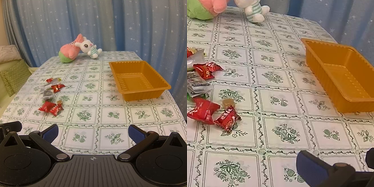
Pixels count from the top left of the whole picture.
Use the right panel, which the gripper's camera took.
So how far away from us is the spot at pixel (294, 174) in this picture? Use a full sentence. The picture puts the spot at pixel (294, 174) at a depth of 318 millimeters.
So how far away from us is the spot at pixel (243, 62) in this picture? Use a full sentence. The picture puts the spot at pixel (243, 62) at a depth of 529 millimeters.
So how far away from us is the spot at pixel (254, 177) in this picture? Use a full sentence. The picture puts the spot at pixel (254, 177) at a depth of 293 millimeters.
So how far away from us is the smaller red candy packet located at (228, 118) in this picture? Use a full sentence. The picture puts the smaller red candy packet located at (228, 118) at a depth of 347 millimeters.
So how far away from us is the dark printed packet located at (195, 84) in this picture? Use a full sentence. The picture puts the dark printed packet located at (195, 84) at a depth of 355 millimeters.
